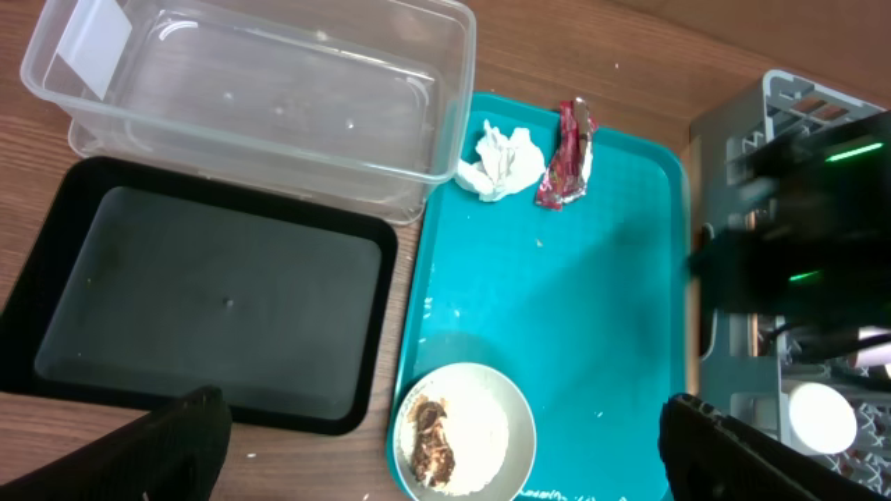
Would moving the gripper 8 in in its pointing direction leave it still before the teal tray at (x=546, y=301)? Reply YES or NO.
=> YES
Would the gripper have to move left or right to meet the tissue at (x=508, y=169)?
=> Right
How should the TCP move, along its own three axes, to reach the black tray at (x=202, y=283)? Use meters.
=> Left 0.212 m, down 0.124 m and forward 0.268 m
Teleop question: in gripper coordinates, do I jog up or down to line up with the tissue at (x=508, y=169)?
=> Down
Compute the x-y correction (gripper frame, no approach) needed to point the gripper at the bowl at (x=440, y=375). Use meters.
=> Left 0.006 m and down 0.207 m
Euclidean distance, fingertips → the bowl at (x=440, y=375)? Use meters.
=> Approx. 0.322 m
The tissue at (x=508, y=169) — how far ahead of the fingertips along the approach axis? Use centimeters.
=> Approx. 37.8 cm
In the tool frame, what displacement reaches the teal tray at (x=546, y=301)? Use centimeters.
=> Right 10.2 cm, down 17.8 cm and forward 32.5 cm
